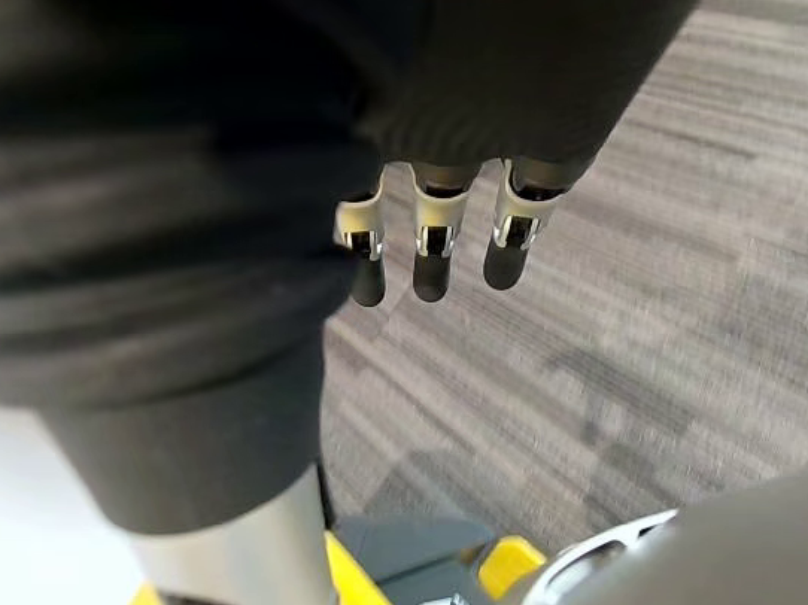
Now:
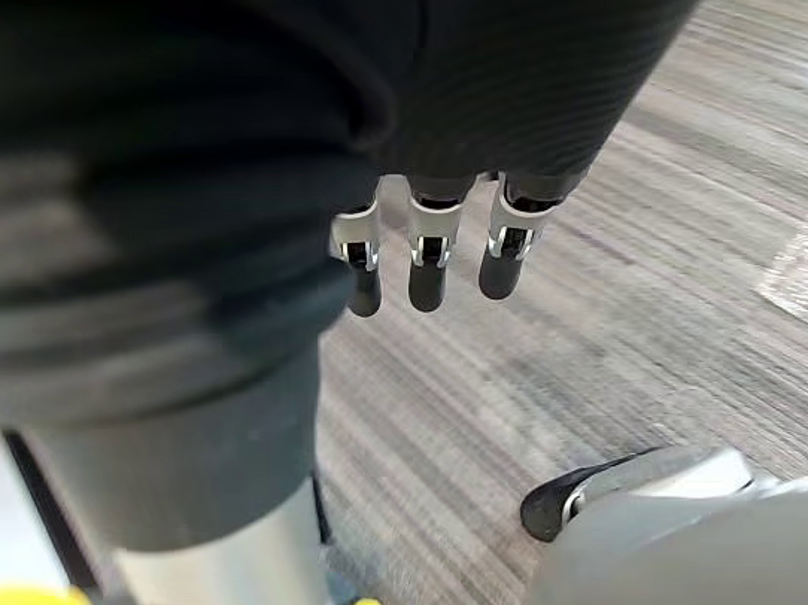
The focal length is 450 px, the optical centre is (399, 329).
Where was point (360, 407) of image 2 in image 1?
[470, 356]
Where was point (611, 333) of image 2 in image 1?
[743, 232]
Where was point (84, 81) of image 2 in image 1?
on the gripper
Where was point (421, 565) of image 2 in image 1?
[558, 501]
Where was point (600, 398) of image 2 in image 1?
[738, 306]
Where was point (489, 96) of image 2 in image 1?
on the gripper
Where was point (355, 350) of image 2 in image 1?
[458, 302]
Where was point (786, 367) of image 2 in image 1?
out of view
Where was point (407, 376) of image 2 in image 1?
[516, 318]
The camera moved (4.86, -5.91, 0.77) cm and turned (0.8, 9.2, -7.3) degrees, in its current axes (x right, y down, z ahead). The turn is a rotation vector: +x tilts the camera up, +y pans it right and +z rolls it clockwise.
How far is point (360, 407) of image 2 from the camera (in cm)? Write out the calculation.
In image 1: (470, 356)
Lens distortion: small
Corrected for the turn = (470, 356) rotated by (-0.8, -9.2, 7.3) degrees = (393, 366)
Disparity in y = 366 - 407 = -41 px
Pixels from centre = 366 - 329 = 37 px
Depth = (focal length * move down - pixels from centre * move ahead) / disparity = (450 * (-5.91) - 37 * 0.77) / (-41) = (-2659.5 - 28.49) / (-41) = -2687.99 / (-41) = 65.6 cm
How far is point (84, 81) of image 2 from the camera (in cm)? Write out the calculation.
In image 1: it moves with the camera, so can't triangulate
Depth by eye: about 3.6 cm
